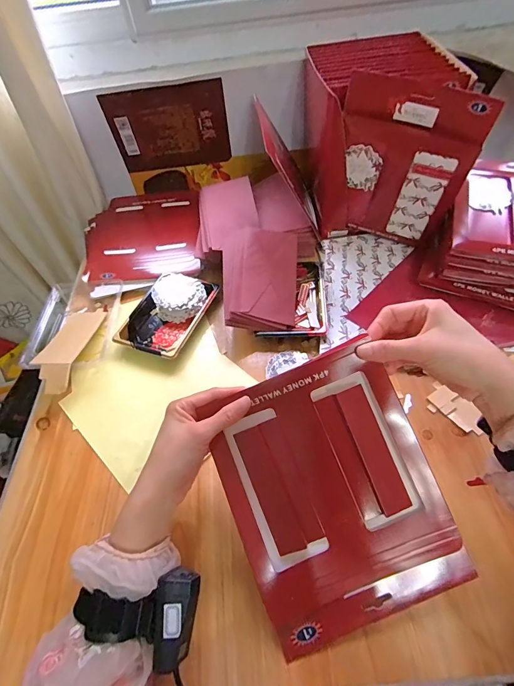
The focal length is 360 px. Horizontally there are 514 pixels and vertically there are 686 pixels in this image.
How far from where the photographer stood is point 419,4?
64.6cm

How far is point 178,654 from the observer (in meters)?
0.296

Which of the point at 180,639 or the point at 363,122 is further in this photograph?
the point at 363,122

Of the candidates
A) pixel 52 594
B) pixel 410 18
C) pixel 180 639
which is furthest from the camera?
pixel 410 18

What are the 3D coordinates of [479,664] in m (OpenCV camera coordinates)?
(0.194, 0.281, 0.310)

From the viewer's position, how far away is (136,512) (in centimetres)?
31.6

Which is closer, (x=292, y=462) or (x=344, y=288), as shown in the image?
(x=292, y=462)

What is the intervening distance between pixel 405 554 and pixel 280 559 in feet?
0.388

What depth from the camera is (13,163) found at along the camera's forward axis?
67.0 centimetres

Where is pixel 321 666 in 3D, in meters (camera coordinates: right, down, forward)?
(0.058, 0.290, 0.319)

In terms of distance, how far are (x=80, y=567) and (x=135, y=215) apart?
2.150 feet

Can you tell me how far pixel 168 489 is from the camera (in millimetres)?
330

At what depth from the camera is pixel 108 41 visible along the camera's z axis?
66.9 centimetres

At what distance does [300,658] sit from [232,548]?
0.110 m

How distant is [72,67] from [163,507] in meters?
0.819

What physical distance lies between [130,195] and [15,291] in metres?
0.522

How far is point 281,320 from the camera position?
550 millimetres

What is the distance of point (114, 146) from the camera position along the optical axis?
0.739 meters

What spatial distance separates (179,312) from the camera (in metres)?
0.574

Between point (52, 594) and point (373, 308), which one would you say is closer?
point (52, 594)

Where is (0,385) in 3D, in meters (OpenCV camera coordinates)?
(-0.798, 0.134, 1.107)

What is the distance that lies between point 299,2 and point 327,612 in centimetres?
90.3

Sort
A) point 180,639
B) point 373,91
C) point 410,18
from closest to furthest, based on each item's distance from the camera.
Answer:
point 180,639, point 373,91, point 410,18
